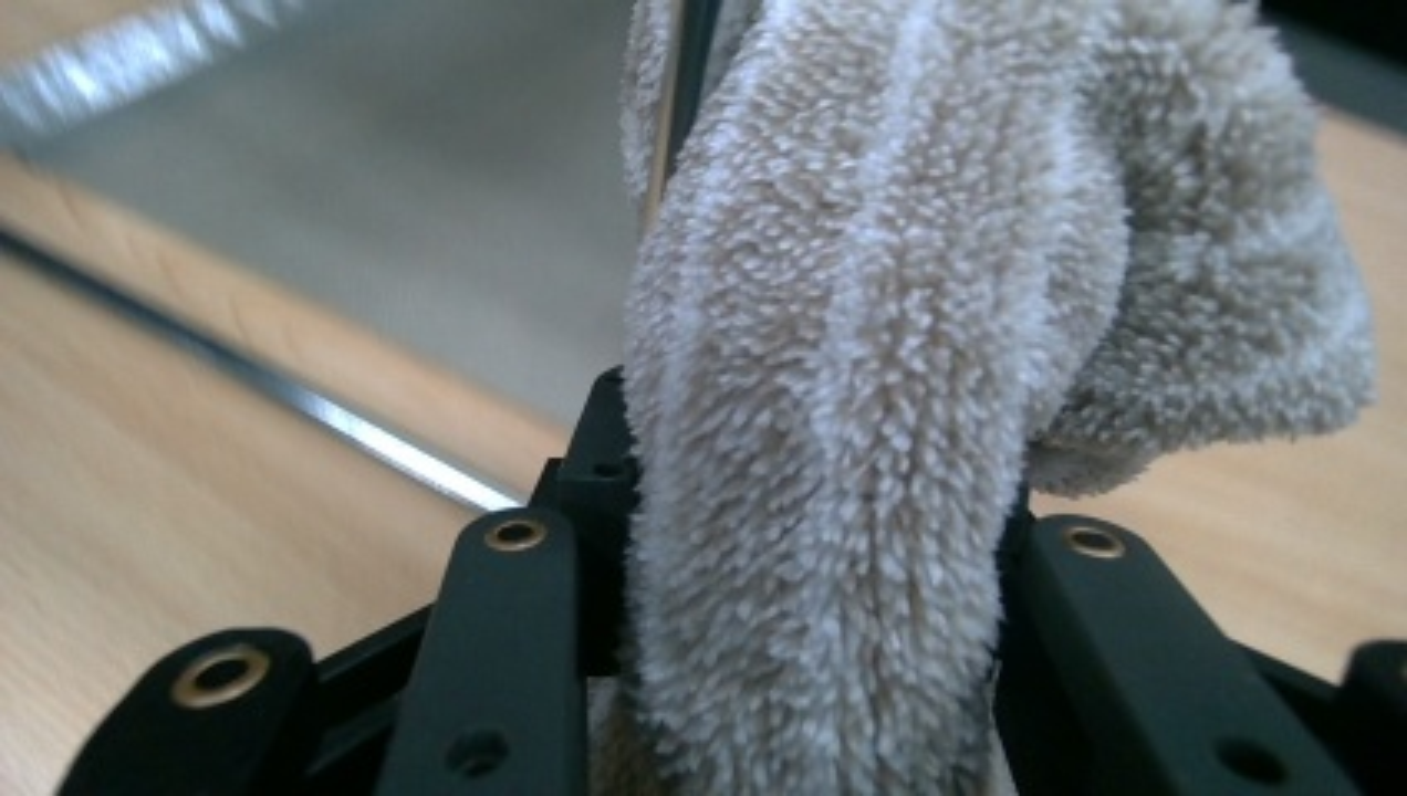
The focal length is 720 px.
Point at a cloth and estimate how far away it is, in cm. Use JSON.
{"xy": [930, 333], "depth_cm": 6.7}
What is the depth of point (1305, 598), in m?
0.210
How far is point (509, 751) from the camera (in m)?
0.048
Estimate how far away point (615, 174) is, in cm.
28.1
